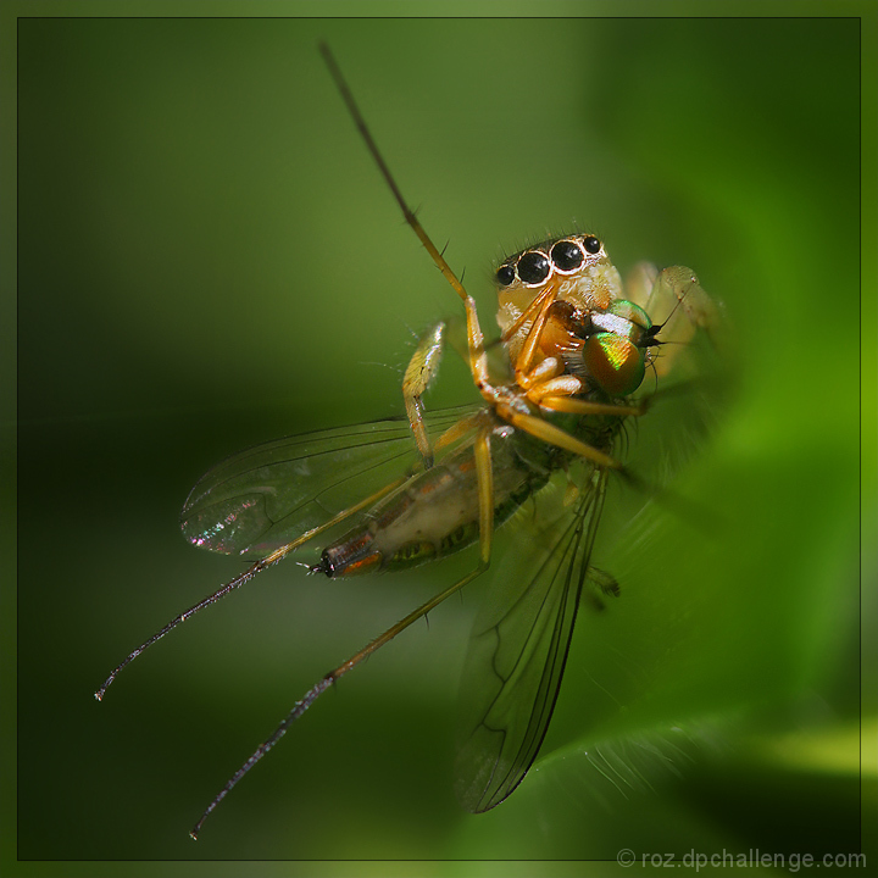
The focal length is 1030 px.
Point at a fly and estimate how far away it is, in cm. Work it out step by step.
Location: (467, 483)
Edge pixels: (193, 837), (607, 257)
Apparent size = √((607 − 193)² + (837 − 257)²) = 713 px
Actual size ≈ 1.0 cm
Distance from the camera = focal length × actual size ÷ apparent size = 1030 × 1.0 ÷ 713 = 1.4 cm
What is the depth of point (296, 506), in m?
0.015
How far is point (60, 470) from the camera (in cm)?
1.8
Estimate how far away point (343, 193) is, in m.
0.018
